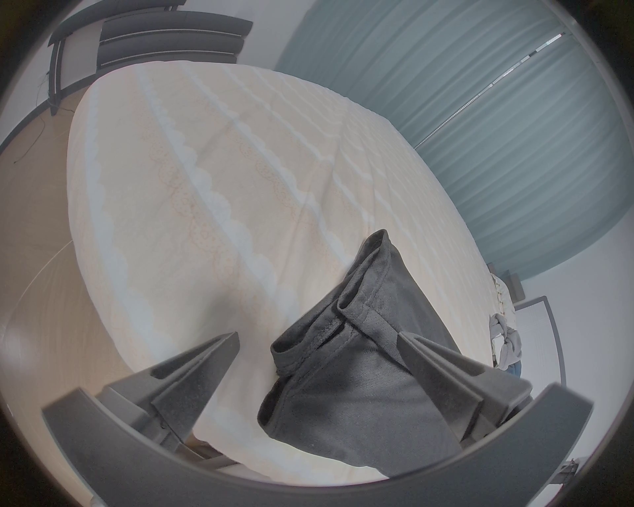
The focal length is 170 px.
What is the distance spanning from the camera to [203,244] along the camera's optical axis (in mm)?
95

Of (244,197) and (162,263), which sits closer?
(162,263)

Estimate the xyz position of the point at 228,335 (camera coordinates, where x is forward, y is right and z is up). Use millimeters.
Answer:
(78, -46, -43)

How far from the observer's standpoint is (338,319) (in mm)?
118

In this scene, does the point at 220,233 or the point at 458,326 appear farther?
the point at 458,326

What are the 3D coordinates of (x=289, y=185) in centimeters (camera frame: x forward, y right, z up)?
(15.6, -2.6, 6.4)

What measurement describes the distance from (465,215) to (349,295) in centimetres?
167.1

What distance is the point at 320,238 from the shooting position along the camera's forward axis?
15.0cm

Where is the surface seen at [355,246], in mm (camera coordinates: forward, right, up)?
(173, 39, 7)

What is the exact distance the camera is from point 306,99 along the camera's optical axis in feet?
1.013

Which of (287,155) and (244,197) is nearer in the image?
(244,197)

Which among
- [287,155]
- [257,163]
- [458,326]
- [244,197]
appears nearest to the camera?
[244,197]

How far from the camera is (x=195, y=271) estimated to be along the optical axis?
0.086m

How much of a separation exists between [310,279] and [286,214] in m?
0.058

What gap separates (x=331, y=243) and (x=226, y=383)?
5.18 inches

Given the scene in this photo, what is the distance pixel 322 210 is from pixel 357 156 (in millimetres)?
186

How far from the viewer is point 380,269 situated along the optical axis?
0.479 feet

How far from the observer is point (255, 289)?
0.103 metres

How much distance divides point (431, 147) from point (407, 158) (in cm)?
89.3

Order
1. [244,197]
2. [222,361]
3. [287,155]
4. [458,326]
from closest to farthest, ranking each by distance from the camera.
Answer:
[222,361]
[244,197]
[287,155]
[458,326]

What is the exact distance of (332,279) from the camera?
0.141 m

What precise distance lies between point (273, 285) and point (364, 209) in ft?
0.516

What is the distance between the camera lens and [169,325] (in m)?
0.068
